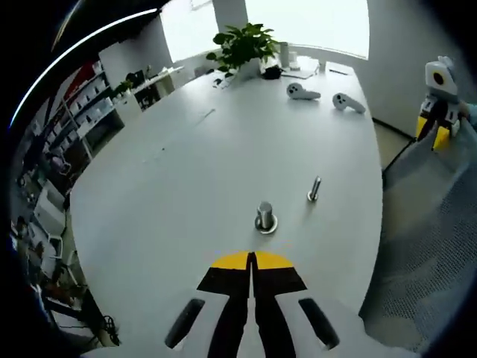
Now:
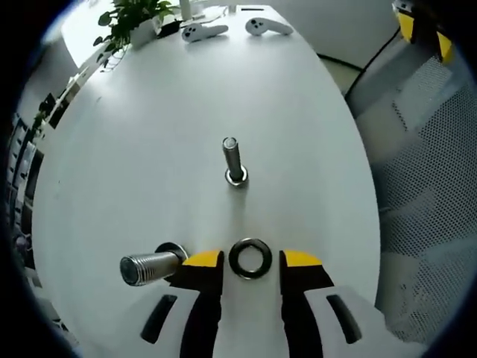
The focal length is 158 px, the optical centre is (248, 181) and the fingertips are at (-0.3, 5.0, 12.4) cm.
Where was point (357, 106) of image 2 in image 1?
[389, 180]
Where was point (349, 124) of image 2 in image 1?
[378, 199]
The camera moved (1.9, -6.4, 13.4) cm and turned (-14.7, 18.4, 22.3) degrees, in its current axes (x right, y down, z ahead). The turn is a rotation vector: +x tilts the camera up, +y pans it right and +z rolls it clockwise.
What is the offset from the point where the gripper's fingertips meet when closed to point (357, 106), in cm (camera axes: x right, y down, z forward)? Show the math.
Same point in image 1: (389, 180)
Lens distortion: too large to triangulate
Depth ≈ 19.1 cm
Right of the camera ≈ 17.7 cm
Down from the camera ≈ -12.2 cm
From the fingertips = (right, down, depth) − fingertips = (17.7, -12.2, 19.1) − (-0.3, 5.0, 12.4) = (18.0, -17.2, 6.7) cm
Would closing now pinch that exact spot? no
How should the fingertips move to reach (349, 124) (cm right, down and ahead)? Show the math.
Same point in image 1: (378, 199)
Lens distortion: too large to triangulate
Depth ≈ 17.4 cm
Right of the camera ≈ 13.8 cm
Down from the camera ≈ -7.7 cm
From the fingertips = (right, down, depth) − fingertips = (13.8, -7.7, 17.4) − (-0.3, 5.0, 12.4) = (14.1, -12.7, 5.0) cm
Would closing now pinch that exact spot? no
